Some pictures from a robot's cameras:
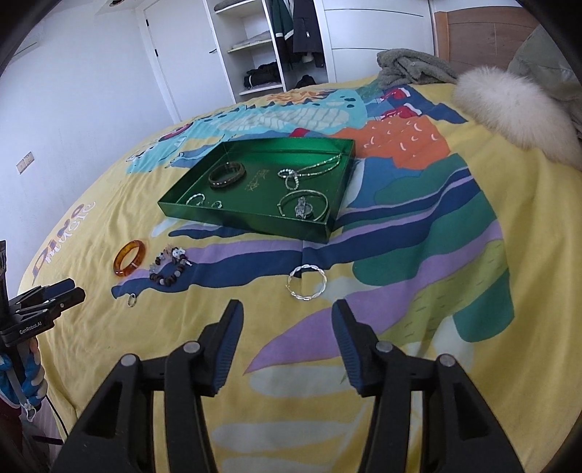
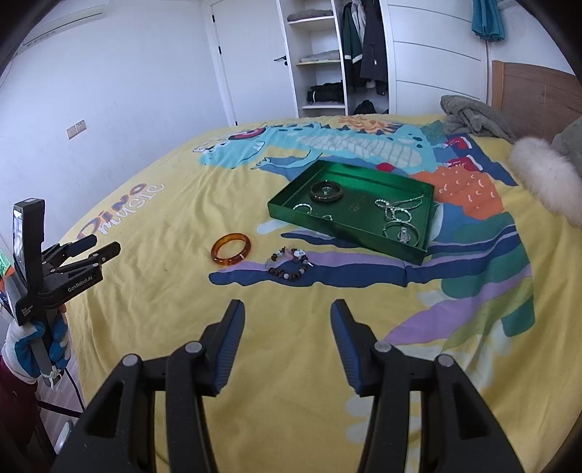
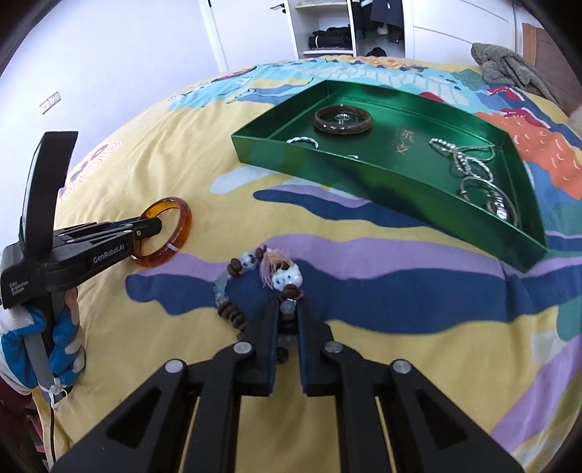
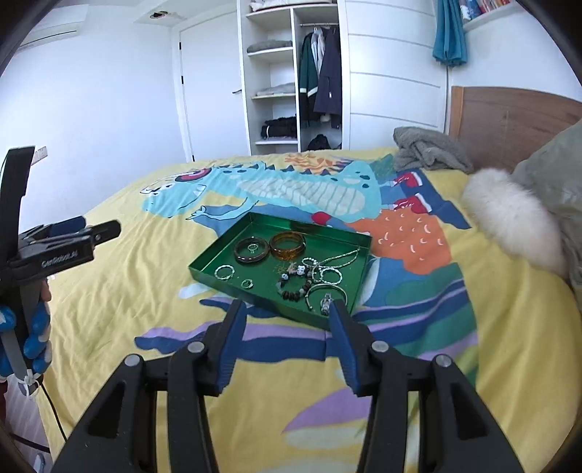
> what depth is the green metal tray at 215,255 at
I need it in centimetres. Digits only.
45.4
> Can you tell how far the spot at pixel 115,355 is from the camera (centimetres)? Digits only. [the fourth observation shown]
26.3
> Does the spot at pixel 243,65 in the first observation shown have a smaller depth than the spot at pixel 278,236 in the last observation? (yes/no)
no
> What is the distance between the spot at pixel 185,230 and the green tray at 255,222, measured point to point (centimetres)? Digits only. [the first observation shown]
12.5
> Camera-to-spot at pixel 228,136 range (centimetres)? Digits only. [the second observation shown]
104.1
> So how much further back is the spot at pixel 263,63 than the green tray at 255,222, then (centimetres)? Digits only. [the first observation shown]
120.5
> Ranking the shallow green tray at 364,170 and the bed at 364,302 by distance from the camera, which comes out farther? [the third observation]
shallow green tray
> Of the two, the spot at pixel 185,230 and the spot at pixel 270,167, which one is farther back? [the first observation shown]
spot at pixel 270,167
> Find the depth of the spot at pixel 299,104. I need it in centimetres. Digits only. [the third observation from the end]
151.1
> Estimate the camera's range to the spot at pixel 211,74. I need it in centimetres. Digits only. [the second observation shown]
191.7
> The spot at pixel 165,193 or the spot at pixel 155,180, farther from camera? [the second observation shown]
spot at pixel 155,180
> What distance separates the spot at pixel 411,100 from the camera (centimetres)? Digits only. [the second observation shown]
110.7
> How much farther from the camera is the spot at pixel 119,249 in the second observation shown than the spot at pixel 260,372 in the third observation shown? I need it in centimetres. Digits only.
17.3
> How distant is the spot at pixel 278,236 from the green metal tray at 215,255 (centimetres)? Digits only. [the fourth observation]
14.5
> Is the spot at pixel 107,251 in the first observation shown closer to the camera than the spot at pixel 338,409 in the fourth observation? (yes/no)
no
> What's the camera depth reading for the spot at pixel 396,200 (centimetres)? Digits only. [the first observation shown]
25.7
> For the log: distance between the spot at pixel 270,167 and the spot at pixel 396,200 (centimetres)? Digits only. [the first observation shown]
23.7
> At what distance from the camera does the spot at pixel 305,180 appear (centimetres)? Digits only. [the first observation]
34.9
